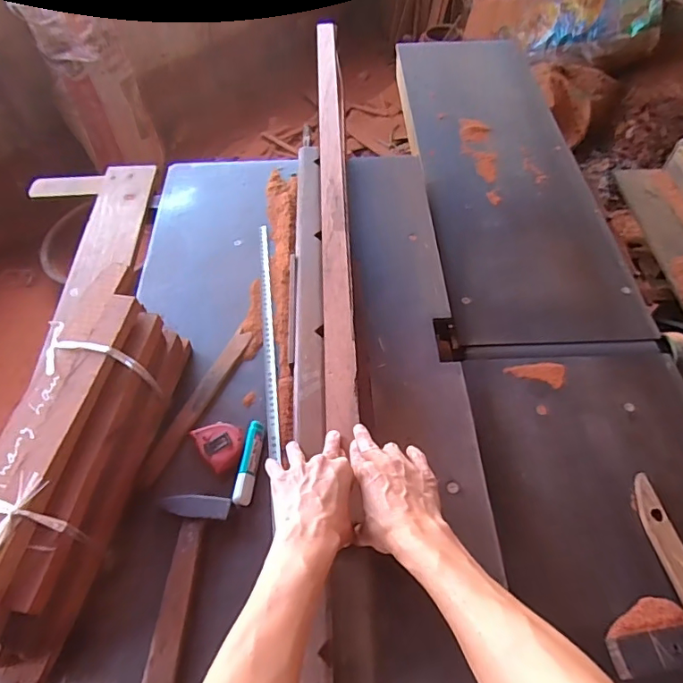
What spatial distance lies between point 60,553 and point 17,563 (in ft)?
0.119

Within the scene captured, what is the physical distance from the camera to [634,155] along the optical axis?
2.052 metres

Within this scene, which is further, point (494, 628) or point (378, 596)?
point (378, 596)

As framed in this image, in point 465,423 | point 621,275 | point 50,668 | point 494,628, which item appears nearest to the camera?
point 494,628

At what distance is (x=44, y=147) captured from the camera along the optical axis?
6.354 ft

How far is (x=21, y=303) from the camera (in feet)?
5.938

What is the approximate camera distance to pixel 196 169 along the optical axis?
99.3 cm

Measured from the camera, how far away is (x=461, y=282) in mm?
868

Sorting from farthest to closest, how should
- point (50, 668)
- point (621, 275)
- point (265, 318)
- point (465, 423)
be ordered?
point (621, 275) > point (265, 318) > point (465, 423) > point (50, 668)

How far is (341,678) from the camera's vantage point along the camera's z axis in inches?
20.25

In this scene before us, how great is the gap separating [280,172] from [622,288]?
2.143 ft

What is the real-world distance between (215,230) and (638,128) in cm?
198.5

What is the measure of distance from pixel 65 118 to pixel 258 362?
1.730m

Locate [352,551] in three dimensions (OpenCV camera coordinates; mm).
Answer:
(13, 239, 569)

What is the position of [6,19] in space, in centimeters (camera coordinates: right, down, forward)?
(-110.3, -106.2, 164.7)

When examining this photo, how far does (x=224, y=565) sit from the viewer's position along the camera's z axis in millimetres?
576

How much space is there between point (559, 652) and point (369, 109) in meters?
2.446

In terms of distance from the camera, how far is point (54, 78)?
181.4 cm

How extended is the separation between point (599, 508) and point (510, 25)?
2.336m

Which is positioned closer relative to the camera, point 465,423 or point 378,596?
point 378,596

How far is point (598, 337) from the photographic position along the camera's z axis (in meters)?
0.795

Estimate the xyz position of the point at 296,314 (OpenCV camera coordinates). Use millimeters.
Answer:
(-66, -40, 731)

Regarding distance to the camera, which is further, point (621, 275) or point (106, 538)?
point (621, 275)
